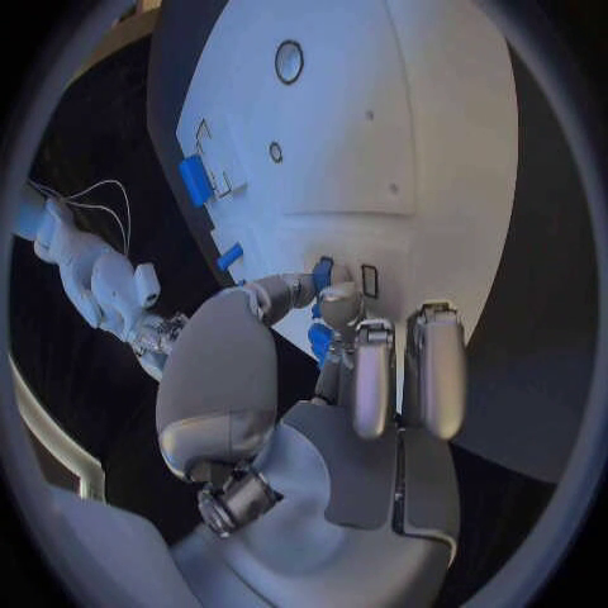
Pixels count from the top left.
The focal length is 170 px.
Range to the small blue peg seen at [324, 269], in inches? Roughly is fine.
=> I'd estimate 5in.
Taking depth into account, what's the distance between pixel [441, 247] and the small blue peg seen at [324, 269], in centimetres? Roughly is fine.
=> That's roughly 8cm.
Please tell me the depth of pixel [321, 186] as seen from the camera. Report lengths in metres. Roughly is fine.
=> That's 0.10m.
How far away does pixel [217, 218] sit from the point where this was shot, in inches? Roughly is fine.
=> Around 10in.
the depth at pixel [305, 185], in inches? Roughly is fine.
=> The camera is 4in from pixel [305, 185].
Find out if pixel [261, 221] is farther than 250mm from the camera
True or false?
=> False.
